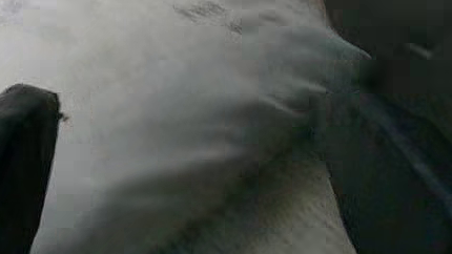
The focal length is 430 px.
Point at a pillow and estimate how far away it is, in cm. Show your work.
Location: (186, 77)
Edges: (13, 23), (180, 228)
Size in pixels = √((180 - 13)² + (228 - 23)²) = 264 px
True size ≈ 27.7 cm
Depth = focal length · true size / size in pixels = 430 · 27.7 / 264 = 45.1 cm
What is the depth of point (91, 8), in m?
0.494
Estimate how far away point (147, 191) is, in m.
0.353
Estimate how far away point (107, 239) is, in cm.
32.7
